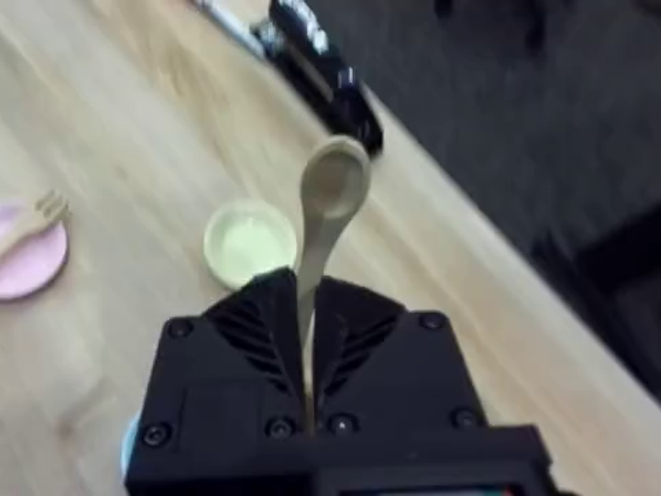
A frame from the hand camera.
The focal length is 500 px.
Question: please estimate depth for the spot at pixel 574,247
Give it in cm. Roughly is fine.
Answer: About 167 cm.

Question: Which object, the spot at pixel 568,408 or the spot at pixel 426,130, has more distance to the camera?
Answer: The spot at pixel 426,130.

Question: Distance to the spot at pixel 251,70 exceeds distance to the spot at pixel 211,247 by how much in cm? Roughly is fine.
Answer: About 9 cm.

Question: Checking: how far is the spot at pixel 383,98 from my camera right now in cm? Roughly is fine.
Answer: About 169 cm.

Question: Tell me the distance from the viewpoint to the spot at pixel 457,310. Give it in cm. Roughly is fine.
Answer: About 46 cm.

